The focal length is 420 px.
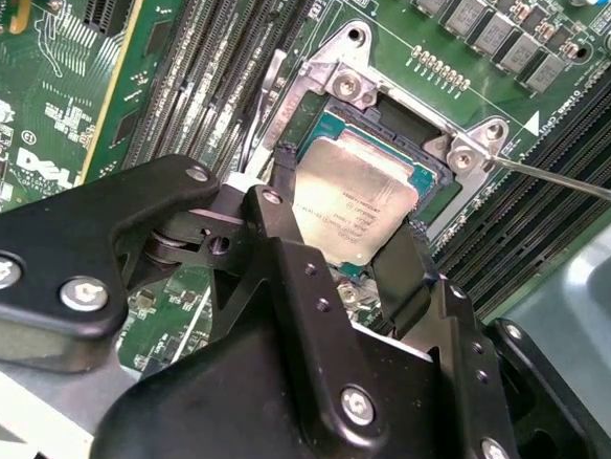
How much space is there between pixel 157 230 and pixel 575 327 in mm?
149

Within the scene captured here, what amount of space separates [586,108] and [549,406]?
95 mm

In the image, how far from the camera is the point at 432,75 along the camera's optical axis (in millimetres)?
130

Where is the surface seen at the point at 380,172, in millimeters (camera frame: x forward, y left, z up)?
(137, -25, 19)

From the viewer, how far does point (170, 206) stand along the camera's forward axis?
9.3 cm

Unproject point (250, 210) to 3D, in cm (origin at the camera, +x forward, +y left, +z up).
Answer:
(10.8, 1.4, 0.5)

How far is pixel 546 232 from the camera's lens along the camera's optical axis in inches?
6.16

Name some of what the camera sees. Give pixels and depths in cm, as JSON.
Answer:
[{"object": "green board", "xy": [40, 112], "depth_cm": 14.4}, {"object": "cpu", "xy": [357, 196], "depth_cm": 14.3}, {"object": "thin metal lever", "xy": [564, 180], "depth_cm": 11.1}, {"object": "socket", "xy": [392, 114], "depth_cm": 13.7}]

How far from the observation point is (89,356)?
6.1cm

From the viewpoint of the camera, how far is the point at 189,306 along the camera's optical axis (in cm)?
18.9

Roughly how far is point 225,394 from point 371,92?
0.104 meters

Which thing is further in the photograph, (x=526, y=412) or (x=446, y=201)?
(x=446, y=201)

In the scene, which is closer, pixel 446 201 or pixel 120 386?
pixel 120 386

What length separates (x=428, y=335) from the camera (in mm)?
102

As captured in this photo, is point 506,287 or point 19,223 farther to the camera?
point 506,287

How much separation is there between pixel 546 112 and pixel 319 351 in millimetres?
118

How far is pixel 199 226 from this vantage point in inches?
4.04

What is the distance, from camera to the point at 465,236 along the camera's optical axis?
159 mm
